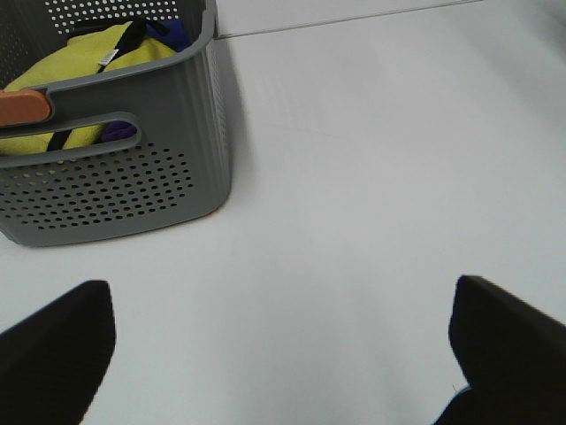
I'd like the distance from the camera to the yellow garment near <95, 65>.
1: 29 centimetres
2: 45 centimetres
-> 2
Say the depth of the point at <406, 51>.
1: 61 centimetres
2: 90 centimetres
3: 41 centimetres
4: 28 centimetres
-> 1
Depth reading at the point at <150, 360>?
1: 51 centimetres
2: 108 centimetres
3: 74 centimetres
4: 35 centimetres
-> 4
